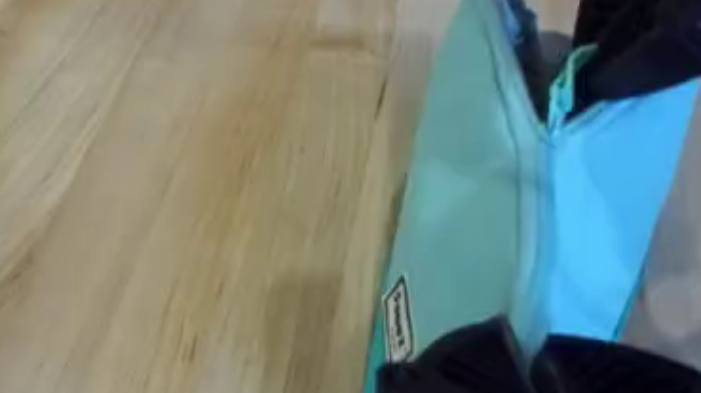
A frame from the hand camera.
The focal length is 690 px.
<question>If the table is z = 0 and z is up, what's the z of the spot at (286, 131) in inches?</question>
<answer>0.0 inches.</answer>
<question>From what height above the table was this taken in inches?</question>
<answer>10.2 inches.</answer>
